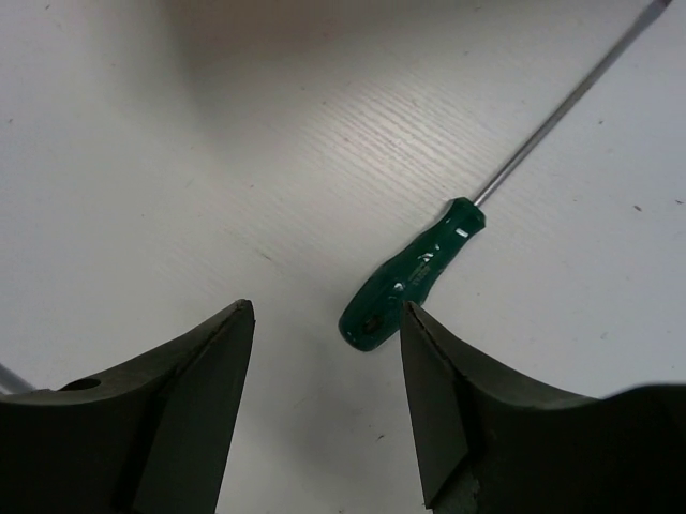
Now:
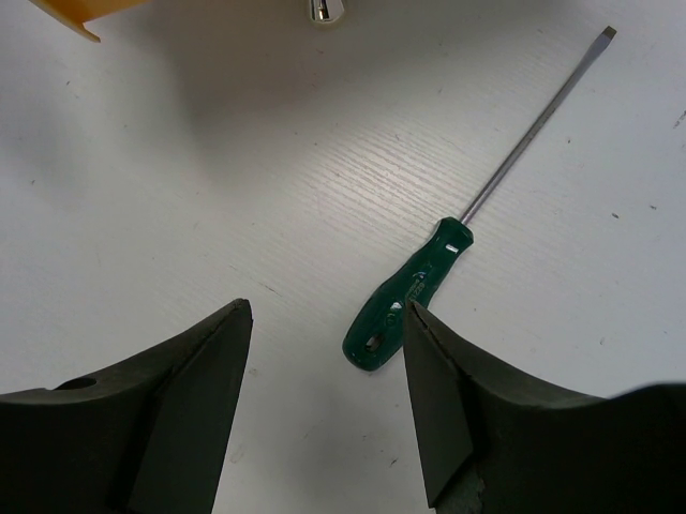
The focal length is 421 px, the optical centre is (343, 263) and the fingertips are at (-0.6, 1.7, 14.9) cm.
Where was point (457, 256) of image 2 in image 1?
[467, 240]
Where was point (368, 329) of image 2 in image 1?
[366, 309]
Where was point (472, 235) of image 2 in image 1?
[484, 218]
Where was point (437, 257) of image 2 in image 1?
[446, 240]
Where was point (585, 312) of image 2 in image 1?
[591, 305]
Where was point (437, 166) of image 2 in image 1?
[455, 138]
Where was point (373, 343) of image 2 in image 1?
[371, 321]
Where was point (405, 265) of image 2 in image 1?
[411, 244]
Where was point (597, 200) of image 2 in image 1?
[621, 190]
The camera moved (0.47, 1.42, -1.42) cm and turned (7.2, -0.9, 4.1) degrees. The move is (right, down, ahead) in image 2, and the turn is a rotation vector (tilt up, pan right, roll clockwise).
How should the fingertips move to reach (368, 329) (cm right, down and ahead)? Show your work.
In image 1: (366, 309)
Lens distortion: small
With the camera's turn undone = (366, 309) rotated by (-7.2, 0.9, -4.1) degrees = (378, 362)
Parallax in y = 362 - 329 = 33 px
Pixels from centre = 362 - 263 = 99 px
Depth = (focal length * move down - pixels from centre * move ahead) / parallax = (421 * 1.42 - 99 * (-1.42)) / 33 = (597.82 - (-140.58)) / 33 = 738.4 / 33 = 22.4 cm
Right of the camera = (x - centre x) * depth / focal length = (368 - 343) * 22.4 / 421 = 1.3 cm
Down from the camera = (y - centre y) * depth / focal length = (329 - 263) * 22.4 / 421 = 3.5 cm
From the fingertips = (right, down, depth) - fingertips = (1.3, 3.5, 22.4) - (-0.6, 1.7, 14.9) = (1.9, 1.8, 7.5) cm
Between the fingers? no
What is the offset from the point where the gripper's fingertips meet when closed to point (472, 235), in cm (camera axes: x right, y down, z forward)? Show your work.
In image 1: (484, 218)
Lens distortion: small
With the camera's turn undone = (484, 218) rotated by (-7.2, 0.9, -4.1) degrees = (489, 261)
Parallax in y = 261 - 235 = 26 px
Pixels from centre = 261 - 263 = -2 px
Depth = (focal length * move down - pixels from centre * move ahead) / parallax = (421 * 1.42 - (-2) * (-1.42)) / 26 = (597.82 - 2.84) / 26 = 594.98 / 26 = 22.9 cm
Right of the camera = (x - centre x) * depth / focal length = (472 - 343) * 22.9 / 421 = 7.0 cm
Down from the camera = (y - centre y) * depth / focal length = (235 - 263) * 22.9 / 421 = -1.5 cm
From the fingertips = (right, down, depth) - fingertips = (7.0, -1.5, 22.9) - (-0.6, 1.7, 14.9) = (7.6, -3.2, 8.0) cm
Between the fingers? no
